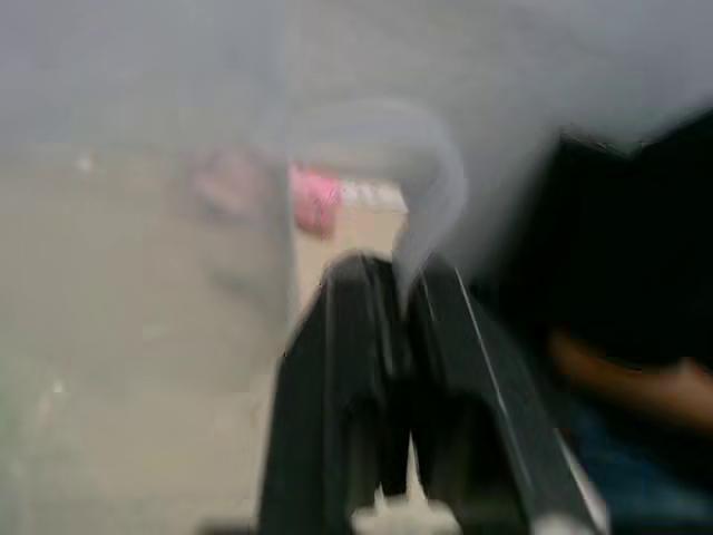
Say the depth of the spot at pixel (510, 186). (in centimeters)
Approximately 85 cm.
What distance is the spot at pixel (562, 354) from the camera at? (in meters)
Approximately 0.83 m.
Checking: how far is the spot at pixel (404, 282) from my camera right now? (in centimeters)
Approximately 7 cm.
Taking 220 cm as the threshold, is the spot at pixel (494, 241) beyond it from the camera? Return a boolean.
False
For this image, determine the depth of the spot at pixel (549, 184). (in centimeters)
Approximately 87 cm.
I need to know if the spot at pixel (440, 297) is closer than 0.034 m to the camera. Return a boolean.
False
